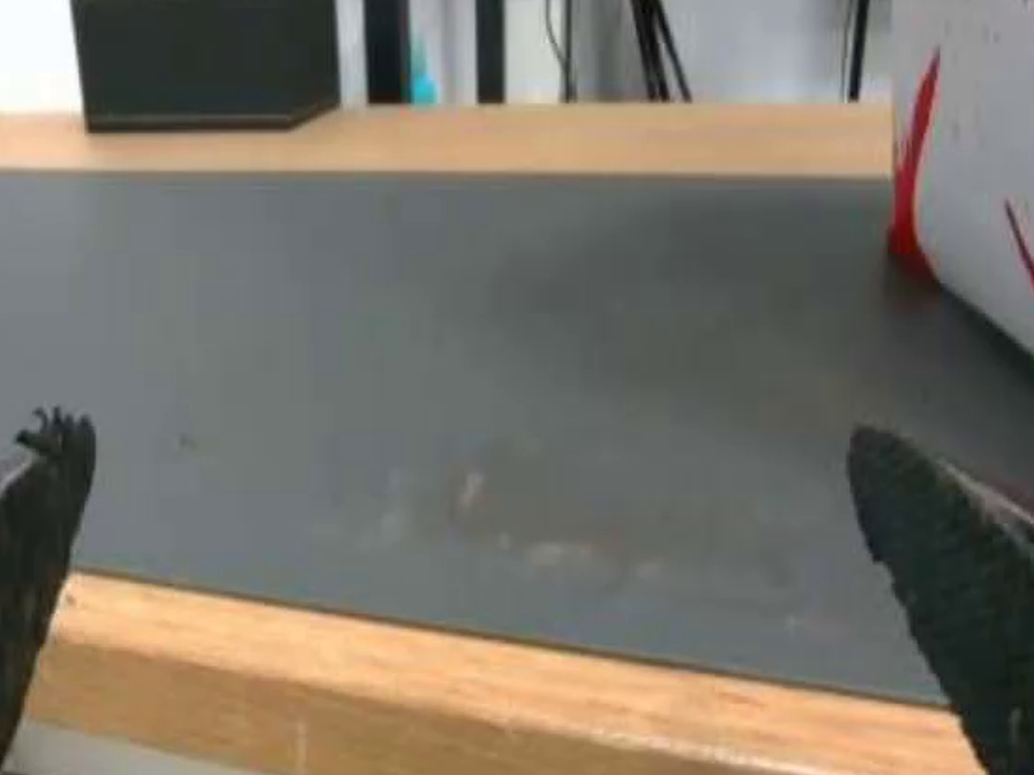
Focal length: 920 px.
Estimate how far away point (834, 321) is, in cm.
34.9
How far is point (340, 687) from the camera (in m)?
0.210
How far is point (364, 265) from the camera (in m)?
0.444
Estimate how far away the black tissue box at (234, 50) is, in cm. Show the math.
Physical span ~ 22.4 cm
Edge pixels: (80, 61), (337, 43)
Apparent span = sqrt((337 - 80)**2 + (61 - 43)**2) = 258 px
Depth = focal length * physical span / apparent span = 920 * 22.4 / 258 = 79.9 cm
